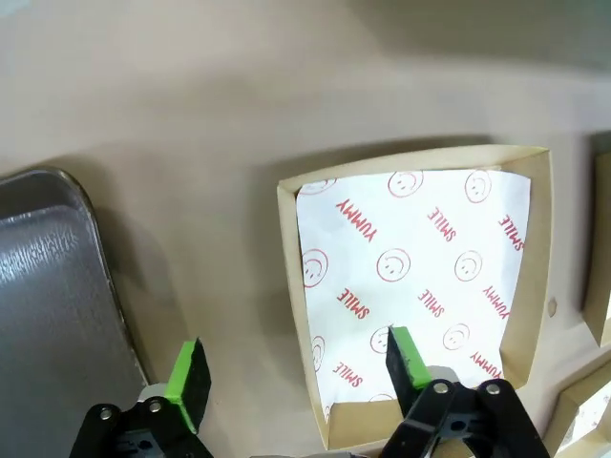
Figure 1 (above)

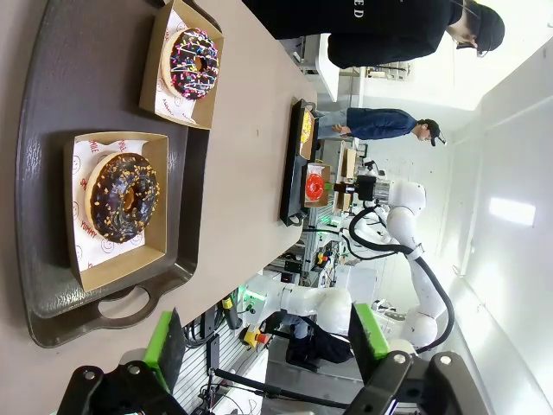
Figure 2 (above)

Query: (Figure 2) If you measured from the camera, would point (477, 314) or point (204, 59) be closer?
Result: point (204, 59)
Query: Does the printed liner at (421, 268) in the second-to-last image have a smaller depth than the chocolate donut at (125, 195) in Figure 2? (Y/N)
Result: Y
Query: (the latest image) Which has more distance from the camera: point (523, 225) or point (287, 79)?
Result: point (523, 225)
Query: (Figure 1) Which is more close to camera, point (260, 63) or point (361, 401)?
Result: point (260, 63)
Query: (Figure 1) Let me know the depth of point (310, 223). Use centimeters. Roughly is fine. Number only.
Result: 16
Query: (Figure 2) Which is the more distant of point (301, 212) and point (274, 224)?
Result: point (301, 212)
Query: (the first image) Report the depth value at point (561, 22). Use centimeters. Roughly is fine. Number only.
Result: 15
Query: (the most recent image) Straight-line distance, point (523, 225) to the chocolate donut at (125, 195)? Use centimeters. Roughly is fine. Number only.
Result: 313
